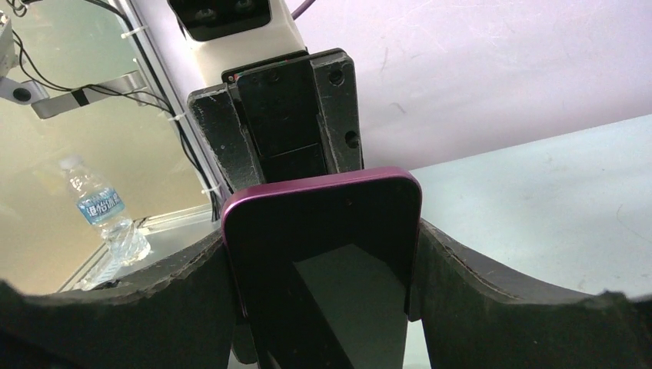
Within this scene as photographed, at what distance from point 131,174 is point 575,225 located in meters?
0.866

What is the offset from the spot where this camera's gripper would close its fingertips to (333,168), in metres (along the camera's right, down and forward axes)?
(0.003, -0.026, 0.027)

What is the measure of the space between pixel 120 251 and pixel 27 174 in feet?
1.249

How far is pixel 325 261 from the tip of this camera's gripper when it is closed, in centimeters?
3.4

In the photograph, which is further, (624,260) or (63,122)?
(63,122)

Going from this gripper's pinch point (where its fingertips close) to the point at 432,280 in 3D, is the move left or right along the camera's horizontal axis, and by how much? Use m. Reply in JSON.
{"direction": "right", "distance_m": 0.036}

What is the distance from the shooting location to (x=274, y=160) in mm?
179

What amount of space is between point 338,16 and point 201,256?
579 millimetres

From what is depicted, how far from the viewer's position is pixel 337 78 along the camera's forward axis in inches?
6.49

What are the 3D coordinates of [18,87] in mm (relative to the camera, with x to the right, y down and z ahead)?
(-514, -162, 542)

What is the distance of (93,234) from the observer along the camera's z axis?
80.8cm

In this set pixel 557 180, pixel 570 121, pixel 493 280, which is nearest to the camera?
pixel 493 280

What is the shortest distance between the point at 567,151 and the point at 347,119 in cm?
57.4

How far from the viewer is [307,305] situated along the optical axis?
0.123 meters

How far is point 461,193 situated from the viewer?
0.548 m

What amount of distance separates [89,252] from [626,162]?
1065mm

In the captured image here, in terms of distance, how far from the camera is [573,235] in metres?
0.406

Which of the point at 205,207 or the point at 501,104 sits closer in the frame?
the point at 501,104

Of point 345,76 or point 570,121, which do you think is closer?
point 345,76

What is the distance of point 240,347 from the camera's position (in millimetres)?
128

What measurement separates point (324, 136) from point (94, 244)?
2.811 ft

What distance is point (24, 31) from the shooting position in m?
0.589

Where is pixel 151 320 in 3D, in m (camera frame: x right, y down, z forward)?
(-0.037, 0.028, 0.069)

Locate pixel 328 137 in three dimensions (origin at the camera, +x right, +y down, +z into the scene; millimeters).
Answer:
(0, -25, 171)

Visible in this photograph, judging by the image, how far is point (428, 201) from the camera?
0.555 meters

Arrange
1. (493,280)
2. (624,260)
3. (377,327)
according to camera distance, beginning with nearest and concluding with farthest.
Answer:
(493,280) < (377,327) < (624,260)

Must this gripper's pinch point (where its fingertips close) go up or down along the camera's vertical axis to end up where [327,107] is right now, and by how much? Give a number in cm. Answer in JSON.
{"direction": "up", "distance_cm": 5.7}
